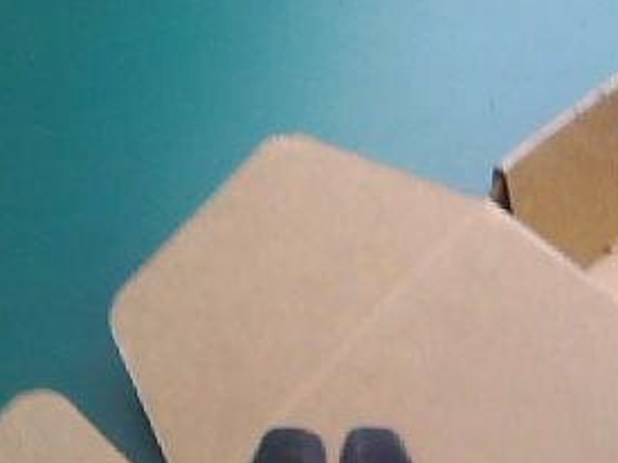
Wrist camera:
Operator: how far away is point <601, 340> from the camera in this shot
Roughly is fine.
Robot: The camera is 0.38 m from point <601, 340>.
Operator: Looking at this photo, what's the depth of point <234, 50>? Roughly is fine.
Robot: 0.65 m.
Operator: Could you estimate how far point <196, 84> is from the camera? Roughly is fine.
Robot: Estimated at 0.63 m.
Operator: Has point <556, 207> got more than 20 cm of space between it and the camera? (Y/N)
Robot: Y
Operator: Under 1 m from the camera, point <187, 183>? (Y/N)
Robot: Y
